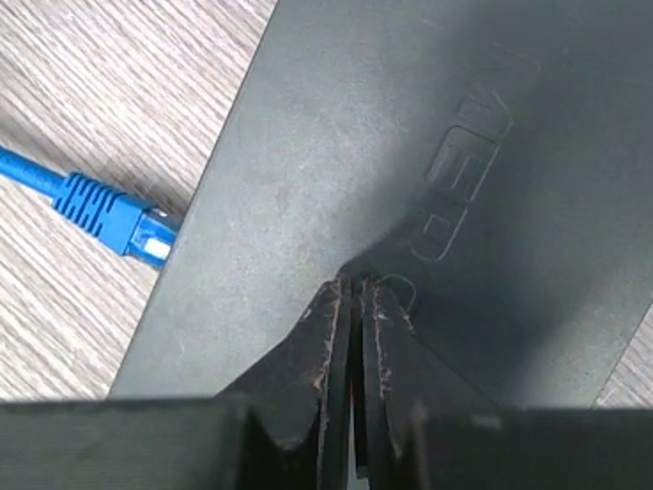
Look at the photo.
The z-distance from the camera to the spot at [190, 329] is sixteen centimetres.
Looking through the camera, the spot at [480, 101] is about fourteen centimetres away.
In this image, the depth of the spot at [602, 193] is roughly fourteen centimetres.
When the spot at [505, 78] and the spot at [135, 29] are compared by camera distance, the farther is the spot at [135, 29].
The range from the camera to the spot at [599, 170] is fourteen centimetres.
